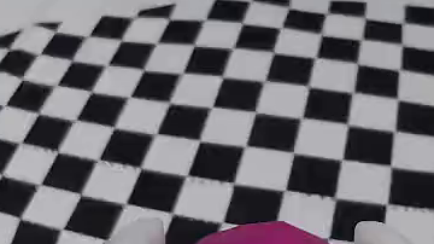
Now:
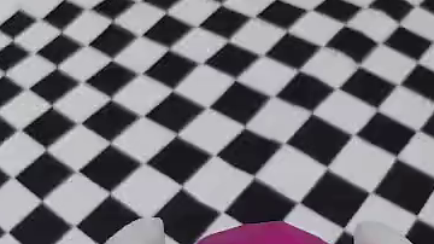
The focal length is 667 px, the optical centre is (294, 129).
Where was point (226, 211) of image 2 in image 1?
out of view
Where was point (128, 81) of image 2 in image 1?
out of view
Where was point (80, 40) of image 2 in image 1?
out of view
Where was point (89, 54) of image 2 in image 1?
out of view
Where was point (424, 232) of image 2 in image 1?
out of view
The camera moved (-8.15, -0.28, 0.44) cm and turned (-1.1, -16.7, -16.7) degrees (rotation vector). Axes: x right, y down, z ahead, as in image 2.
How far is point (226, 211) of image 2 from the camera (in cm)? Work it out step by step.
Match in image 1: out of view, so can't triangulate
Estimated depth ≈ 24.3 cm
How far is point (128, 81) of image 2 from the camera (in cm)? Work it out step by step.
Match in image 1: out of view, so can't triangulate
Estimated depth ≈ 29.2 cm
